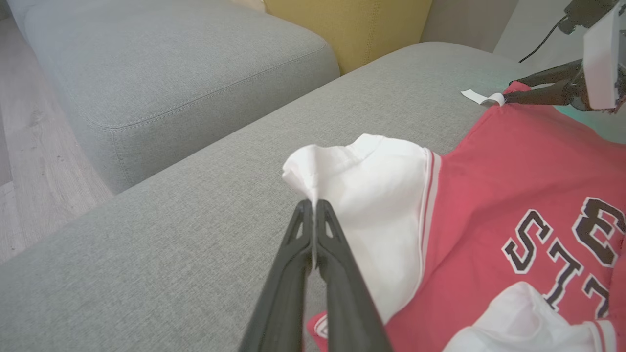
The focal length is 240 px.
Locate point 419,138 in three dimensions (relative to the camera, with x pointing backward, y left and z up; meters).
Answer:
(-0.259, -0.115, 0.053)

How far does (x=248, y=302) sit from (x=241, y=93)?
399 mm

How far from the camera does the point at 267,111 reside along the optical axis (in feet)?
1.610

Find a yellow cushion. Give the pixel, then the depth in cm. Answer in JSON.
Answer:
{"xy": [347, 24], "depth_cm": 58.1}

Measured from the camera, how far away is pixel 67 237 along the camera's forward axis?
0.641 feet

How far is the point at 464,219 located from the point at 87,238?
0.302 m

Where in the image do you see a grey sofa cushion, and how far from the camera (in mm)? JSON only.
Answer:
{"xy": [195, 206], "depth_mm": 207}

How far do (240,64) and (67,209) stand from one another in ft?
2.135

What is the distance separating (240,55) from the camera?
0.468m

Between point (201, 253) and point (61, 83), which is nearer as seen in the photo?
point (201, 253)

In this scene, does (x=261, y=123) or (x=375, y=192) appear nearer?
(x=375, y=192)

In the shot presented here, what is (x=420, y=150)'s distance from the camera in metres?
0.174

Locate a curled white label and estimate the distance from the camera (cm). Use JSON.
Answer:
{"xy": [481, 97], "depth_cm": 32.2}

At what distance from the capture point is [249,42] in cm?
49.9

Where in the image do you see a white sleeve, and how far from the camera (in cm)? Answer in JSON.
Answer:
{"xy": [381, 195], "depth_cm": 14.4}

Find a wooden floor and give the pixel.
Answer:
(29,146)

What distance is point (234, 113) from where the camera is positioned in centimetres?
44.7

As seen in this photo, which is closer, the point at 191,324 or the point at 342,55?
the point at 191,324

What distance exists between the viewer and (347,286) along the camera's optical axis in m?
0.065

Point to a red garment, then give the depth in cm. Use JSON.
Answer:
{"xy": [513, 171], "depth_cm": 21.6}

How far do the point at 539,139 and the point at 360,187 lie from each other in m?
0.255

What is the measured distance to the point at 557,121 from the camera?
28.3 centimetres

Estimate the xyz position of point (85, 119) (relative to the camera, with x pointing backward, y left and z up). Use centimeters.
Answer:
(-37.0, 36.8, 10.9)
